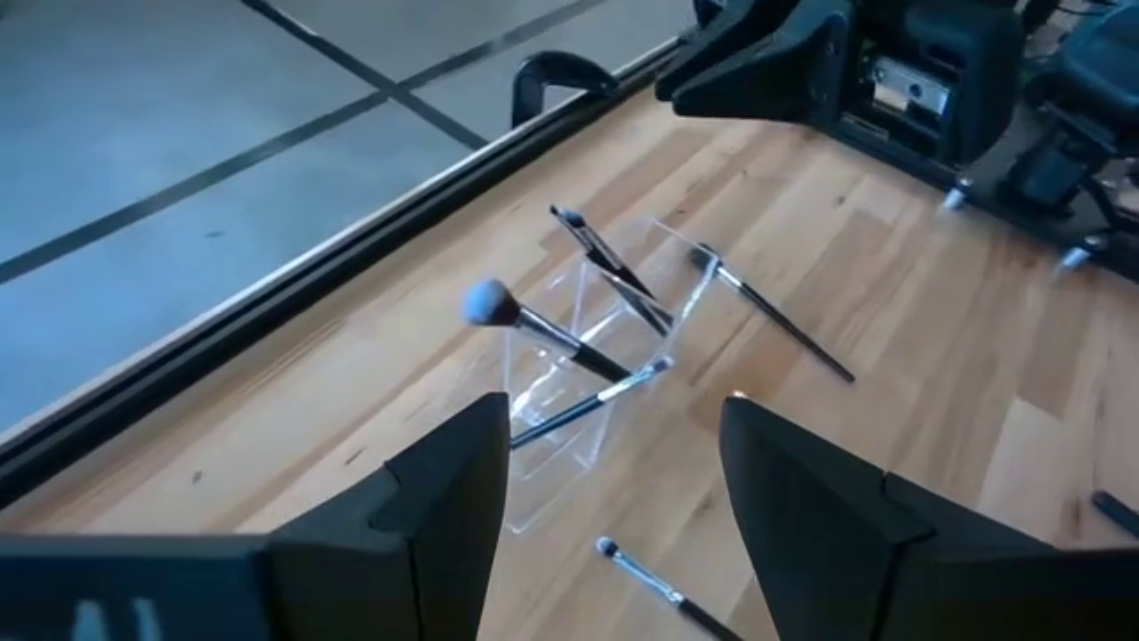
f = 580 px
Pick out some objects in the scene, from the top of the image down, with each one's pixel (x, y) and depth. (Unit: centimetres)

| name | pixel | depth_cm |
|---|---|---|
| black clamp | [559, 68] | 53.8 |
| makeup brush | [700, 257] | 45.5 |
| makeup brush | [488, 303] | 27.1 |
| makeup brush | [638, 378] | 27.4 |
| clear acrylic organizer | [540, 381] | 37.0 |
| makeup brush | [605, 545] | 31.0 |

